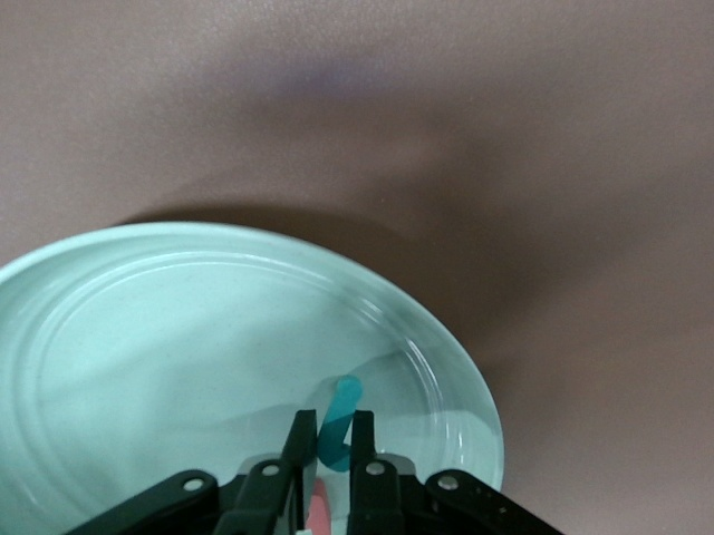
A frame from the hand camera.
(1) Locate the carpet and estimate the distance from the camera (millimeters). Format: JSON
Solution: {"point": null, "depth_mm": null}
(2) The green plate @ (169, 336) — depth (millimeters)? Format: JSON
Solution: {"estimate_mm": 154}
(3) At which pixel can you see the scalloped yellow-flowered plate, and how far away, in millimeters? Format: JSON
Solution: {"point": null, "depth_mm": null}
